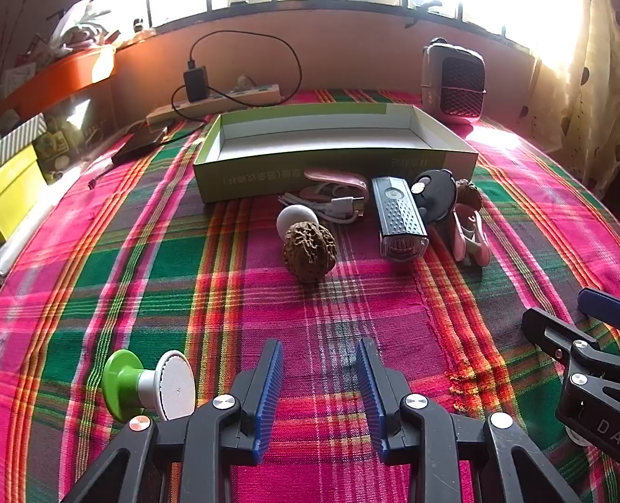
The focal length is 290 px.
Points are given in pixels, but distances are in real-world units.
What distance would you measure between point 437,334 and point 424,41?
0.66 m

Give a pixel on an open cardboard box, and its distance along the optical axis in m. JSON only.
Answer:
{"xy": [329, 165], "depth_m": 0.212}

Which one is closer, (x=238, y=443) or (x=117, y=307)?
(x=238, y=443)

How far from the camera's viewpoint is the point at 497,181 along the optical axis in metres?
0.25

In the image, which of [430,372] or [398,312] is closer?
[430,372]

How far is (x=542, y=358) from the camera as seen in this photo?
0.359ft

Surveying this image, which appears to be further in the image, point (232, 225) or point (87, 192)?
point (87, 192)

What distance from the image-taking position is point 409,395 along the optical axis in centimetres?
7.4

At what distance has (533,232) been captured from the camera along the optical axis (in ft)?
0.61

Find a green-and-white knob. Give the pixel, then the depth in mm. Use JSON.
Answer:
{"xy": [144, 389], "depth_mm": 88}

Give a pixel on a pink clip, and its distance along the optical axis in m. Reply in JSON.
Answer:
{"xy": [470, 234], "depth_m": 0.165}

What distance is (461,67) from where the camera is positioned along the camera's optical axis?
1.051 feet

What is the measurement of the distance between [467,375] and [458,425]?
2.27 inches

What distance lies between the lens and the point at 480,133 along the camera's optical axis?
14.70 inches

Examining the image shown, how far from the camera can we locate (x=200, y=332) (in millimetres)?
135

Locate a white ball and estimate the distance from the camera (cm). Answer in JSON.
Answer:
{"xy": [291, 214], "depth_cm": 16.7}

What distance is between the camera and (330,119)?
324 millimetres

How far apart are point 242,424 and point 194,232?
0.15 meters

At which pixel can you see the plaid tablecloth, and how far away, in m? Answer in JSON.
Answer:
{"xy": [134, 262], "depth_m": 0.176}

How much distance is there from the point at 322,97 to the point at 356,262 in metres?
0.44

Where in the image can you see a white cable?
[338,206]

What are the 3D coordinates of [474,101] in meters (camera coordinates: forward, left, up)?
(0.356, -0.258, 0.247)

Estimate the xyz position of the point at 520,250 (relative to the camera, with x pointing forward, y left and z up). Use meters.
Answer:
(0.172, -0.158, 0.004)
